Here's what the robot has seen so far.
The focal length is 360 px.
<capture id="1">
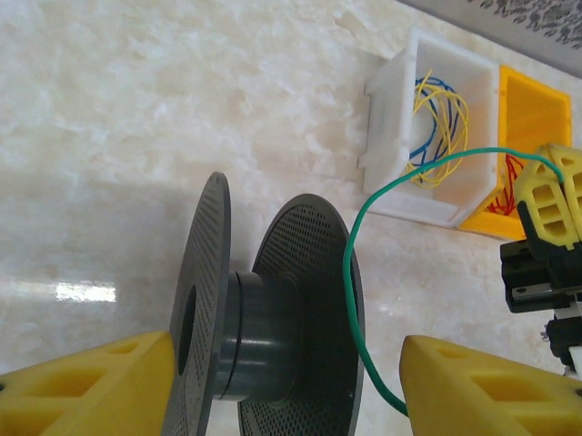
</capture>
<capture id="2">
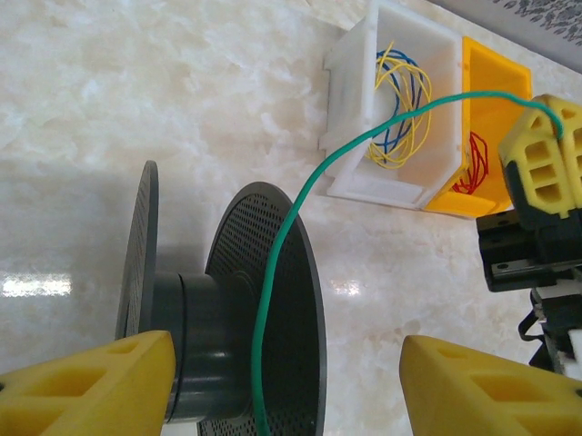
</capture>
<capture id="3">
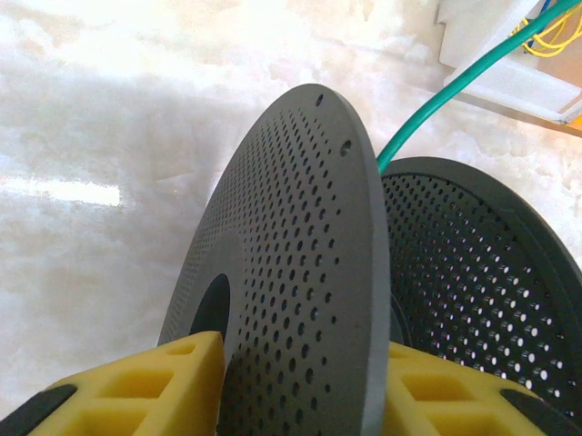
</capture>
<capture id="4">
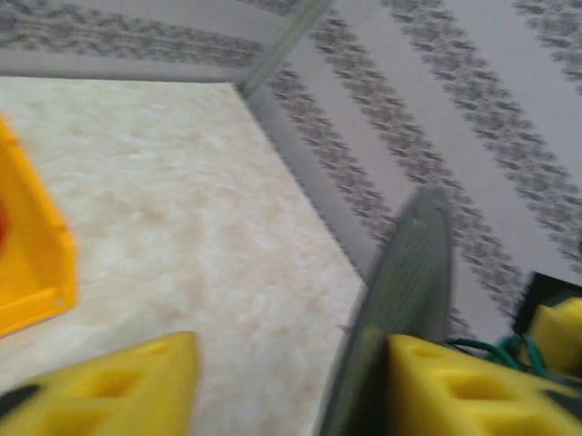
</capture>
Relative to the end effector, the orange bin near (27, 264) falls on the left.
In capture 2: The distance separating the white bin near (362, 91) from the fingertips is 271 mm.
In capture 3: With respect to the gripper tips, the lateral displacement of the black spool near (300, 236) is 3 mm right.
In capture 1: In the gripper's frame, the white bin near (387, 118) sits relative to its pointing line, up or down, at 6 mm up.
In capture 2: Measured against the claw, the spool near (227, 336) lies left.
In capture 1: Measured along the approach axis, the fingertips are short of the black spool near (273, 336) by 87 mm.
